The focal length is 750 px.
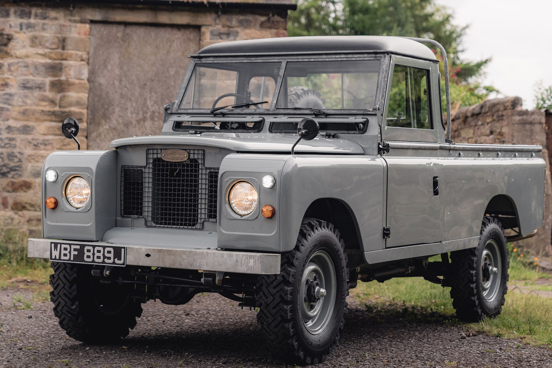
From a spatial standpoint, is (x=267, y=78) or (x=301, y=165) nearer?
(x=301, y=165)

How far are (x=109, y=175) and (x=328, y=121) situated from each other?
1.63m

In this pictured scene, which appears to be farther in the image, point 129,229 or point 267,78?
point 267,78

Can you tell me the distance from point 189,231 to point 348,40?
2012 mm

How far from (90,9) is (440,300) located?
5970mm

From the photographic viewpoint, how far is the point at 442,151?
612 centimetres

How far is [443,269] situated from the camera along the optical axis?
21.6 feet

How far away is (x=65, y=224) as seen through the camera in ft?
16.3

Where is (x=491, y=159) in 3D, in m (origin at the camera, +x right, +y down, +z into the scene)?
(1.93, -0.22, 6.69)

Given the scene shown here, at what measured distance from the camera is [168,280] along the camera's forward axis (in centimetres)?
494

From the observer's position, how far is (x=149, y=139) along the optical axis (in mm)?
4902

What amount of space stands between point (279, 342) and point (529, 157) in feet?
13.0

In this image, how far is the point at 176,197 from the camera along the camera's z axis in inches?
193

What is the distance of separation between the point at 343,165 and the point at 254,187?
73 cm

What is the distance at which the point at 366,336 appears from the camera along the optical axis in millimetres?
5850

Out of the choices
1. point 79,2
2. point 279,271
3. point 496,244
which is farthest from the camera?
point 79,2

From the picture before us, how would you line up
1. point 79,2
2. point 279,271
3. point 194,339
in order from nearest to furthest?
1. point 279,271
2. point 194,339
3. point 79,2

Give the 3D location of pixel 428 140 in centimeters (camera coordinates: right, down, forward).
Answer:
(123, -35, 604)

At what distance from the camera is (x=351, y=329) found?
610cm

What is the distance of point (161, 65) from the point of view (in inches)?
406

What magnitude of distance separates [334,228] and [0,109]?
6.46m

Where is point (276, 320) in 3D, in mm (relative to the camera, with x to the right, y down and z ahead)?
(5, 816, 4466)
